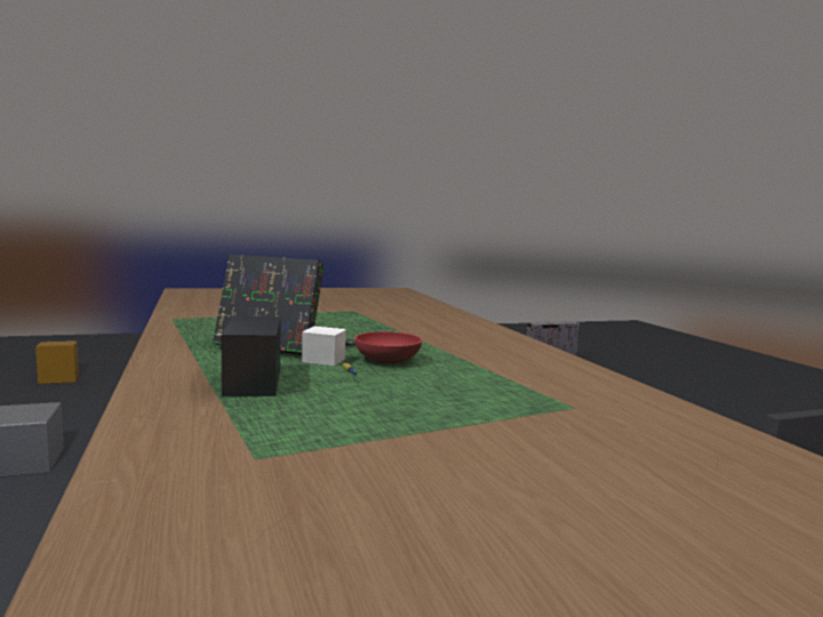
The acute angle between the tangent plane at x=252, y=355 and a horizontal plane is 90°.
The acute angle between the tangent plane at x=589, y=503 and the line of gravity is 90°.
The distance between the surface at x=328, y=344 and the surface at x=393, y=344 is 0.113 meters.
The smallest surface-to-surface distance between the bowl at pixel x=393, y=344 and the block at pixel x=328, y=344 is 0.012 meters.
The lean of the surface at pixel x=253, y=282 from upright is 21°.
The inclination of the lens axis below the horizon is 9°.
